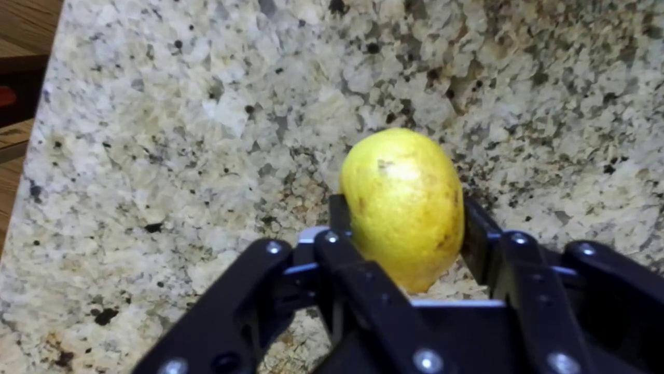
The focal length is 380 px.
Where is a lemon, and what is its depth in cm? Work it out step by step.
Pixel: (400, 183)
Opposite edges: (387, 130), (425, 291)
Apparent size = sqrt((425 - 387)^2 + (291 - 130)^2) = 165 px
Physical size: about 6.7 cm
Distance = focal length * physical size / apparent size = 380 * 6.7 / 165 = 15.4 cm
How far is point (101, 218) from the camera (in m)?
0.23
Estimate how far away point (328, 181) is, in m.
0.23
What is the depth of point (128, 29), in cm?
19.6
